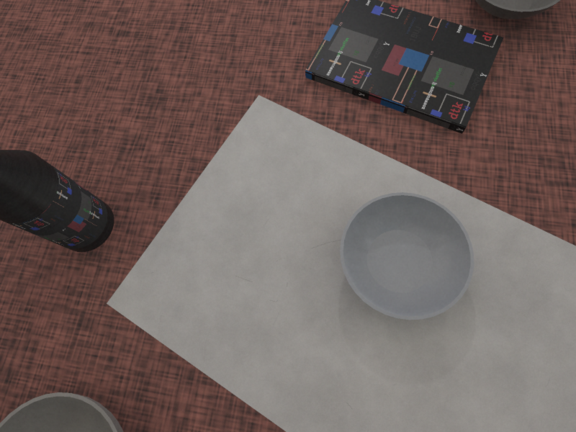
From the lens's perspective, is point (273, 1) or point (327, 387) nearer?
point (327, 387)

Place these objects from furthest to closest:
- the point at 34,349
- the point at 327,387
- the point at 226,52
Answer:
the point at 226,52
the point at 34,349
the point at 327,387

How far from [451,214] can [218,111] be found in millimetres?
293

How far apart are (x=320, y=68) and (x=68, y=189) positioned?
0.31 m

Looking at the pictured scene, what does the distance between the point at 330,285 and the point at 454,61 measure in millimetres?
302

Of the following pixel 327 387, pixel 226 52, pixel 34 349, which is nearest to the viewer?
pixel 327 387

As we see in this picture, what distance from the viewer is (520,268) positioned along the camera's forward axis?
0.39m

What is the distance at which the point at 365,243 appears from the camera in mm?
402

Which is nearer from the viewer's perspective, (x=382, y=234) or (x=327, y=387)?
(x=327, y=387)

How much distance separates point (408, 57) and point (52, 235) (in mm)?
435

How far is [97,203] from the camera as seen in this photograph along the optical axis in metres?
0.41

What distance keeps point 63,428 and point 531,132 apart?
56.8 centimetres

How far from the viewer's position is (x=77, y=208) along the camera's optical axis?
377mm

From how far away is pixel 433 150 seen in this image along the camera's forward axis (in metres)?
0.44

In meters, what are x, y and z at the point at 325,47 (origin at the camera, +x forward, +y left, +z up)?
(0.484, -0.046, 0.207)

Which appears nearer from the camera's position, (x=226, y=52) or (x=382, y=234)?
(x=382, y=234)

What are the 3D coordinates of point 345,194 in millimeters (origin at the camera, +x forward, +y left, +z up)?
(430, -63, 24)

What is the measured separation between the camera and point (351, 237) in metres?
0.39

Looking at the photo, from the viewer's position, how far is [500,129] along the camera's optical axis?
0.44 metres

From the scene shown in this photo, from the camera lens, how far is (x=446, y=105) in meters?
0.44

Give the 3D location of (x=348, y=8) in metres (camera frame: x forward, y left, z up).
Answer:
(0.502, -0.078, 0.266)

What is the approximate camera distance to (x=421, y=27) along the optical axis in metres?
0.48

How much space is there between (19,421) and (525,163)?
1.817 feet
